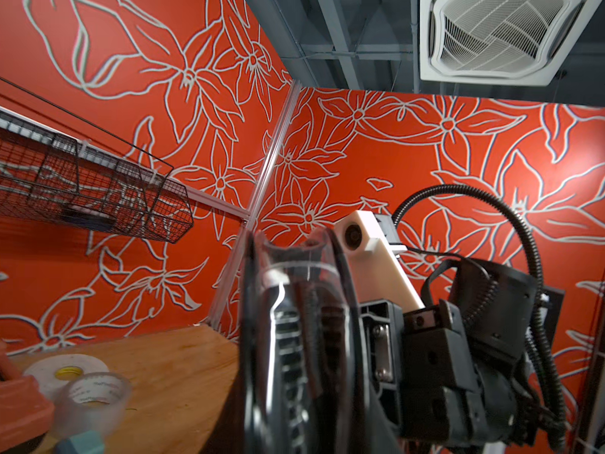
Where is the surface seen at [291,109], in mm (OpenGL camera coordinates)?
(-42, 449, -1027)

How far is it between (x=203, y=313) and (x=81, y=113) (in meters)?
0.680

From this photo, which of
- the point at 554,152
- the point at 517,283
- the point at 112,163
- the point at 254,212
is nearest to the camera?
the point at 517,283

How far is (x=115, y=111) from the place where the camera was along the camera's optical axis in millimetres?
547

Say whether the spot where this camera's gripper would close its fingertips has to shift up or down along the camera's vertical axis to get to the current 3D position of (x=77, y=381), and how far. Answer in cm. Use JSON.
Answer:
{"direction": "down", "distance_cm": 18.8}

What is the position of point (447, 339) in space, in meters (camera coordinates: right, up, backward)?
(0.081, -0.058, -0.141)

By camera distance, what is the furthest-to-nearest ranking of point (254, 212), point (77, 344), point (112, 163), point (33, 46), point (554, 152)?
point (254, 212) → point (554, 152) → point (77, 344) → point (112, 163) → point (33, 46)

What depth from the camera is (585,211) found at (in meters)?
0.601

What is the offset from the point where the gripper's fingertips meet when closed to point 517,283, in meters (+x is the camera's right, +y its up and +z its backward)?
(0.159, 0.008, -0.092)

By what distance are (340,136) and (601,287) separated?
2.566 feet

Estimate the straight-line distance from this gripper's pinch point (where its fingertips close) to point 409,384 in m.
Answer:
0.083

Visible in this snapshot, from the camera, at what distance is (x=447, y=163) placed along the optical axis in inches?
29.45

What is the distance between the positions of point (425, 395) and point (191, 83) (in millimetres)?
784

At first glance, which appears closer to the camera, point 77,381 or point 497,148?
point 77,381

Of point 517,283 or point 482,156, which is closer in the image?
point 517,283

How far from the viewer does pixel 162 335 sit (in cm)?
73.8

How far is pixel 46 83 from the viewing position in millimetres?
447

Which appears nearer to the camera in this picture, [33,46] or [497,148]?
[33,46]

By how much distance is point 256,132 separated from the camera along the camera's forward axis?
93.7cm

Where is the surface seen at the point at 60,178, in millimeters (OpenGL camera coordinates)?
(-465, 89, -497)

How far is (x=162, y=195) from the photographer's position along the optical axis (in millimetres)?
679

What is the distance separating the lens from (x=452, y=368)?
0.441ft

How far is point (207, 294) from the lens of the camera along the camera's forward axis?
0.945 metres

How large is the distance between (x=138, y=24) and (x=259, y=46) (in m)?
0.397

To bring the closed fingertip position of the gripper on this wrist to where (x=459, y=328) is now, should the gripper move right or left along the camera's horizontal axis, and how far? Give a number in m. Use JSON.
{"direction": "right", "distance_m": 0.090}

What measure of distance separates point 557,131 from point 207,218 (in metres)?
1.027

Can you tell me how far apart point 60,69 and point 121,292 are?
474 mm
